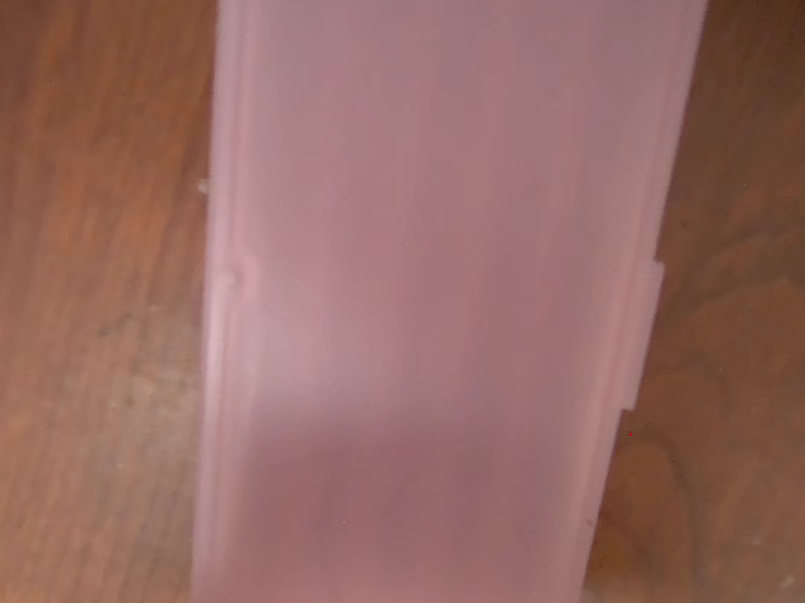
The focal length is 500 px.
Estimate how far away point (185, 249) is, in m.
0.097
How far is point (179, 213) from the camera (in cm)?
9.6
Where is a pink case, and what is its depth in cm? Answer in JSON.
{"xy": [453, 68], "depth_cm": 9.3}
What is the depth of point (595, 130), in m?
0.097
